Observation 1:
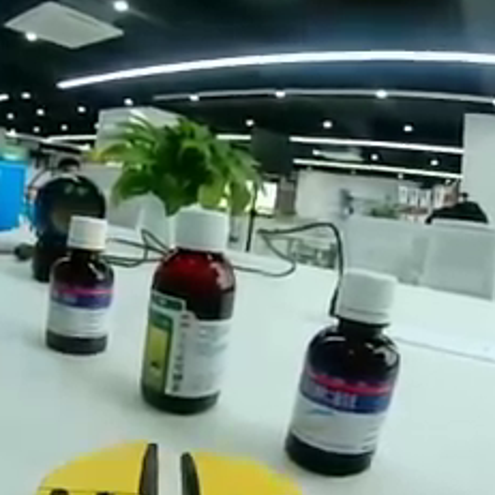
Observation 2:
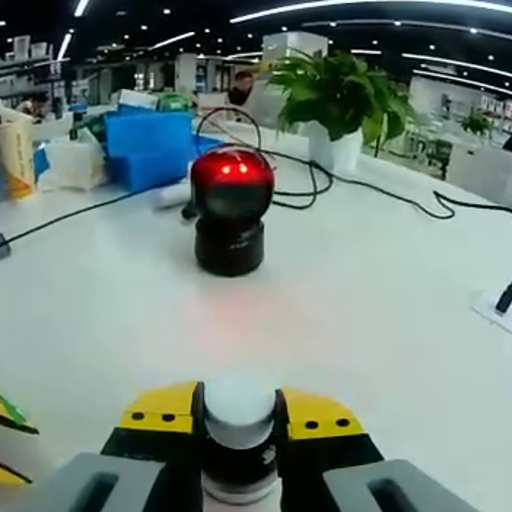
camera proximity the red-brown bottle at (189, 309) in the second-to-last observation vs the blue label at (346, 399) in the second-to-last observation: the blue label
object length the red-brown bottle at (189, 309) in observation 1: 12 cm
